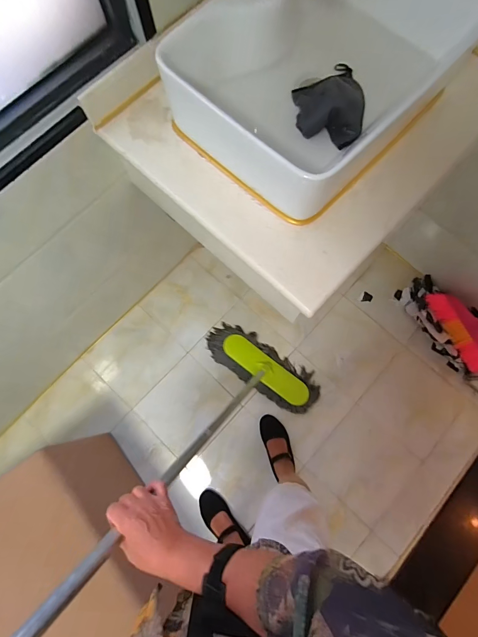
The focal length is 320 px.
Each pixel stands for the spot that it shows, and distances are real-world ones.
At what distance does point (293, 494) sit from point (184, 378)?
65.0 centimetres

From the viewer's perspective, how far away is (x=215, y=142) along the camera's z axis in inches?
23.99

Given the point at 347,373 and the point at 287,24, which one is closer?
the point at 287,24

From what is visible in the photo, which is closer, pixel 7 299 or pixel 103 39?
pixel 103 39

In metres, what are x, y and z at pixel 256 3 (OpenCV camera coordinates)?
(0.031, -0.554, 0.570)

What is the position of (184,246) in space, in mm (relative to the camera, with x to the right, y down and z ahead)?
(-216, -283, 1275)

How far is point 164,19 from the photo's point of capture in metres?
0.621

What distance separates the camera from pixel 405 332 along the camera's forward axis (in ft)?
4.173

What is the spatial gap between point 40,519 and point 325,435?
908 millimetres

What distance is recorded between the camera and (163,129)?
0.654m

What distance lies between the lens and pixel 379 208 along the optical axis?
0.574 m

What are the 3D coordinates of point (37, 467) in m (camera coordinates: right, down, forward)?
(-0.492, 0.364, 0.794)

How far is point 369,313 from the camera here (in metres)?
1.316

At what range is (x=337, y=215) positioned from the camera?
584mm

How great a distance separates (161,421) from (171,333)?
0.339 metres

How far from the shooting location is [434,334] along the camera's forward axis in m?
1.256

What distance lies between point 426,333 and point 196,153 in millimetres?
1109

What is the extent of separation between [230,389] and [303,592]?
93.7 centimetres

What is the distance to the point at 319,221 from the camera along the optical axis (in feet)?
1.936

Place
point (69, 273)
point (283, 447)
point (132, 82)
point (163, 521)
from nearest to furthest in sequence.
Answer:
1. point (163, 521)
2. point (132, 82)
3. point (69, 273)
4. point (283, 447)

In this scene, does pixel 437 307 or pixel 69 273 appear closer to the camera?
pixel 69 273

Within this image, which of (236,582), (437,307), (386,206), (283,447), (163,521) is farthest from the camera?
(437,307)

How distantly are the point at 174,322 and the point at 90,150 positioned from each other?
2.373 ft
